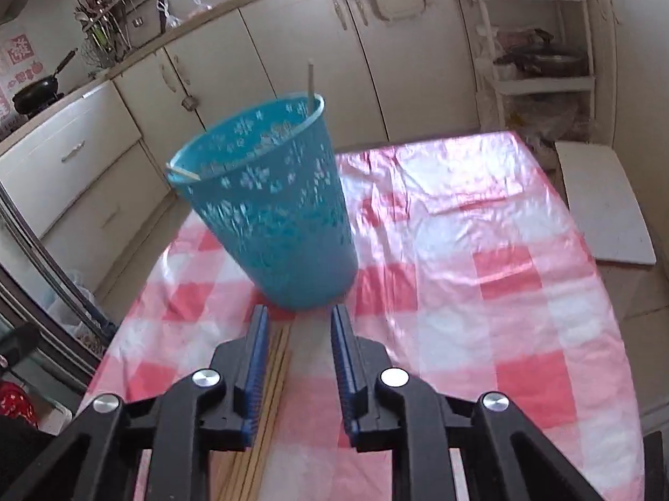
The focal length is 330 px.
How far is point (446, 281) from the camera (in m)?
0.26
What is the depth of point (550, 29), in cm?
70.0
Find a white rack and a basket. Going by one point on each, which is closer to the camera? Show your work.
White rack: at (539, 36), depth ≈ 66.6 cm
Basket: at (274, 220), depth ≈ 22.6 cm
Compare the depths: 22.6 < 66.6
Closer: basket
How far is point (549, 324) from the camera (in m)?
0.19
